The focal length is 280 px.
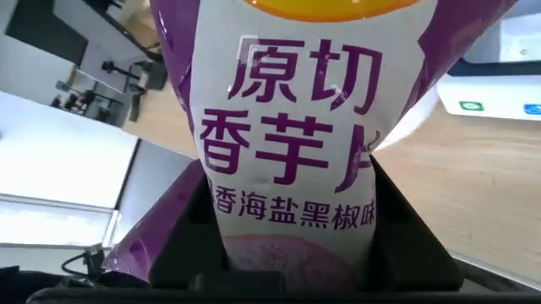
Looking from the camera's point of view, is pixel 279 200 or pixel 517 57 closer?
pixel 279 200

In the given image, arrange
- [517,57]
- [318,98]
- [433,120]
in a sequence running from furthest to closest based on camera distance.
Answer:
[433,120], [517,57], [318,98]

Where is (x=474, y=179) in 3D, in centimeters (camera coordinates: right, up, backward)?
(18.9, -2.5, -25.4)

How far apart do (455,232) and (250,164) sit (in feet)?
0.878

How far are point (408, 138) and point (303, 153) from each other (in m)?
0.283

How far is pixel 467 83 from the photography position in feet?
0.751

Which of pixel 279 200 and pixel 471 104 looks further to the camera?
pixel 471 104

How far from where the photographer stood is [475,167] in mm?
255

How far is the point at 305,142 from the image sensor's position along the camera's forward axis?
0.064m

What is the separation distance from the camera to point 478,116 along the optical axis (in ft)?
0.863

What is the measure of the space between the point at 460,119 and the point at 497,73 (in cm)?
6.9

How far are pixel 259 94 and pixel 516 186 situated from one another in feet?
0.896

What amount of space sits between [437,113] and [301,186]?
28.5cm

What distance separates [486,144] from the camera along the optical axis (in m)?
0.254

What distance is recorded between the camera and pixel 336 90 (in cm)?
6.1

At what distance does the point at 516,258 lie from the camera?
0.728ft

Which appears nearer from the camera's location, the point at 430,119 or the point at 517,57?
the point at 517,57

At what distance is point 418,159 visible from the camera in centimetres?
29.4

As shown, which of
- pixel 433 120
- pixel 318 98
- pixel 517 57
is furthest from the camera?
pixel 433 120

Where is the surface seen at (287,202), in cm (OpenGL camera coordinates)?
(0.5, -1.2, -6.8)

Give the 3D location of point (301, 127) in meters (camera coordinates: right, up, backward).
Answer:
(0.007, 0.006, -0.063)

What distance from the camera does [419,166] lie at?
0.955ft

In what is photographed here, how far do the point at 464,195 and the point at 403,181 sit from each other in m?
0.057
